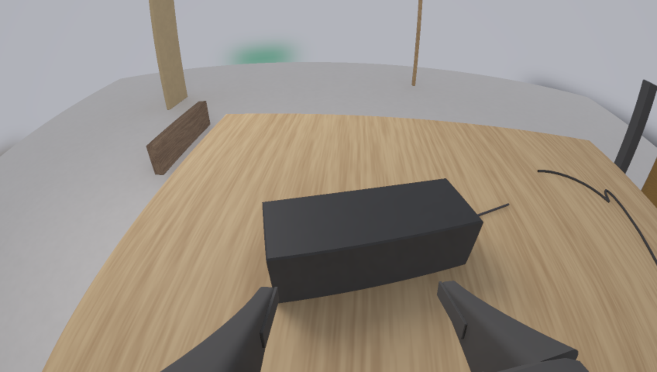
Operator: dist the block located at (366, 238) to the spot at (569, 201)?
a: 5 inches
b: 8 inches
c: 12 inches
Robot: c
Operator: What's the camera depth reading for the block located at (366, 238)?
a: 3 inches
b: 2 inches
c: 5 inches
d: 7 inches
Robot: d
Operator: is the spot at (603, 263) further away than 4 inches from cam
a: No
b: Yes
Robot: b
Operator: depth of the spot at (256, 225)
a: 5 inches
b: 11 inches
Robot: b
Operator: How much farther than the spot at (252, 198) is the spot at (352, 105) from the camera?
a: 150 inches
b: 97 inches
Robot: b
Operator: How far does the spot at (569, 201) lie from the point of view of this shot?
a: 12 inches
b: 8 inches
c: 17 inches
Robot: a
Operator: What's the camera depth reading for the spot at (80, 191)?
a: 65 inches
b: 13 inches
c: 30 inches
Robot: a
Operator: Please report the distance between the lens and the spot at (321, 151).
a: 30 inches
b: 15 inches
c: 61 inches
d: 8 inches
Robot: b
